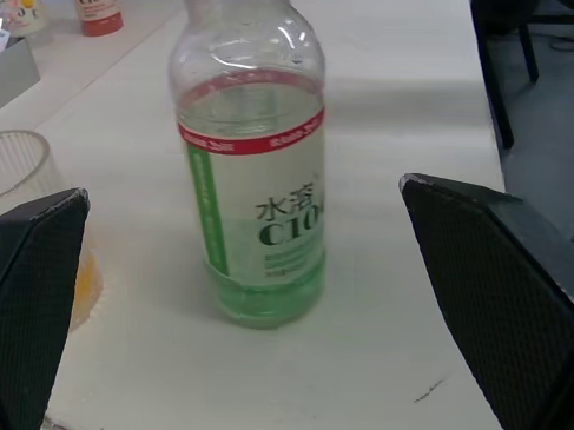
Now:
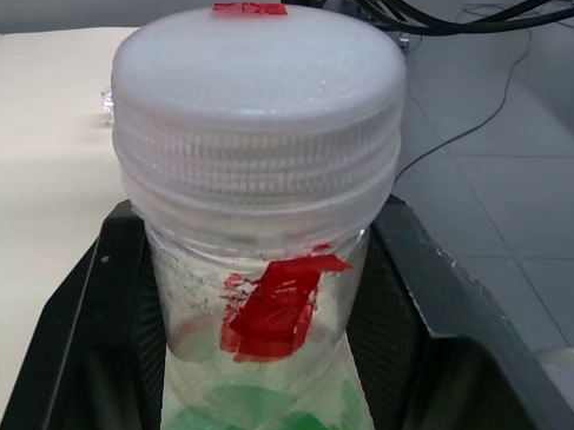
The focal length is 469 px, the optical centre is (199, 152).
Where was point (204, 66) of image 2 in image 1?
out of view
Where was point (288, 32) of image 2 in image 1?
out of view
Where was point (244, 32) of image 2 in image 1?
out of view
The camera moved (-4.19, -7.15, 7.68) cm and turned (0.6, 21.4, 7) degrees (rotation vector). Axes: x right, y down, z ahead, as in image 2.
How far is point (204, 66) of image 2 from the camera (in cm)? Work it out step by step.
Match in image 1: out of view, so can't triangulate
Depth ≈ 5.9 cm
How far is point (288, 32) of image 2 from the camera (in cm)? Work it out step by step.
Match in image 1: out of view, so can't triangulate
Depth ≈ 6.6 cm
